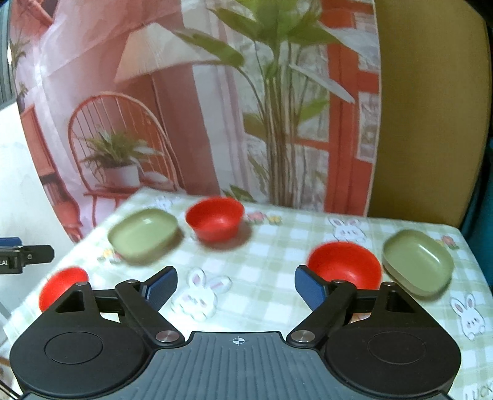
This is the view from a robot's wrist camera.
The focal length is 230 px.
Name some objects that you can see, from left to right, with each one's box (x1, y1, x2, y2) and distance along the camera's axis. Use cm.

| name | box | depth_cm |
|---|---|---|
| red bowl | [39, 267, 89, 312] | 32.6 |
| green bowl | [108, 208, 178, 264] | 48.0 |
| red bowl | [185, 197, 244, 243] | 50.9 |
| red bowl | [307, 242, 382, 289] | 34.6 |
| green bowl | [382, 230, 454, 297] | 33.2 |

